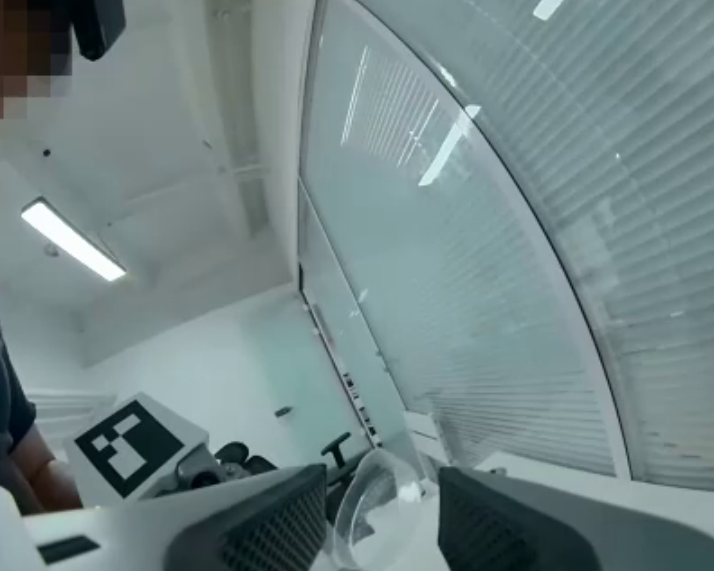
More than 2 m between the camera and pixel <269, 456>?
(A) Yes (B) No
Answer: A
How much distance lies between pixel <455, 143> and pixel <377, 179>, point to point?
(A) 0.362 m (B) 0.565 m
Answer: A
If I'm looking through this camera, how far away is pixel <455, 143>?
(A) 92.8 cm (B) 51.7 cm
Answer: B
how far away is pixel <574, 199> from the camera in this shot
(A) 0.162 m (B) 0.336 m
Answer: B
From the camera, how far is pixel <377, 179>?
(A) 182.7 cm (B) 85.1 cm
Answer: B
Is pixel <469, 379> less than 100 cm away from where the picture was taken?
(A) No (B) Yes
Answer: B
